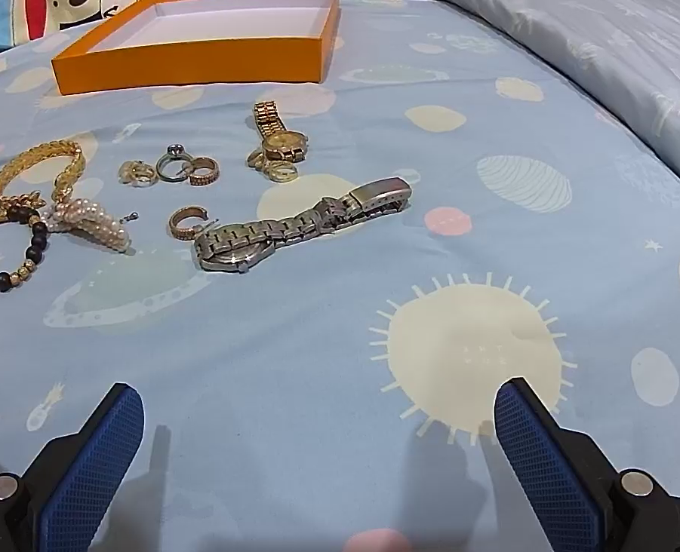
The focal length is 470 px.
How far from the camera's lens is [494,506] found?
11.7cm

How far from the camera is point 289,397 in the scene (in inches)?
5.57

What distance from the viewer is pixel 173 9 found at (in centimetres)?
42.8

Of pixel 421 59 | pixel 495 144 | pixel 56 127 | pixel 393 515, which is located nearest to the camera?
pixel 393 515

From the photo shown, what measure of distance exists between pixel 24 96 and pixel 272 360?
33.8 cm

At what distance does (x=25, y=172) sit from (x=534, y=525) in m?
0.30

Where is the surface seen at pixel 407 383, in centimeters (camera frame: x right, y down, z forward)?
(2.2, 3.4, 14.5)

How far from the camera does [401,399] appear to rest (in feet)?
0.46

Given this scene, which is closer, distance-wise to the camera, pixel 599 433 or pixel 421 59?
pixel 599 433

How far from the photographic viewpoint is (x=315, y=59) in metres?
0.28

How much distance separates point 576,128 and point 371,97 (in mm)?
133

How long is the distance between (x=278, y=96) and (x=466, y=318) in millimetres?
191

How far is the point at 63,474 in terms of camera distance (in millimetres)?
71

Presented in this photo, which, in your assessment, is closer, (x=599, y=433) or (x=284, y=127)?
(x=599, y=433)

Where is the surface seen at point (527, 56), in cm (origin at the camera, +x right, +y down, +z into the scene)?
(16.3, -18.7, 34.8)

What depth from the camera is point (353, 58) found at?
325 millimetres

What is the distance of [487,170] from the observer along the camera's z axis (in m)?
0.22

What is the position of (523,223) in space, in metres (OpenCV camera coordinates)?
(0.082, -0.023, 0.196)

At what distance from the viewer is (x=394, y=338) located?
0.16 meters

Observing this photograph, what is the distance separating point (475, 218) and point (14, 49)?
54.8 cm

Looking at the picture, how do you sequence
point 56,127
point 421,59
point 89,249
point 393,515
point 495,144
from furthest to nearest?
point 421,59
point 56,127
point 495,144
point 89,249
point 393,515

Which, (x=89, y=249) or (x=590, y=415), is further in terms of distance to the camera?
(x=89, y=249)

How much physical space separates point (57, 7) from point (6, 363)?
53.3cm
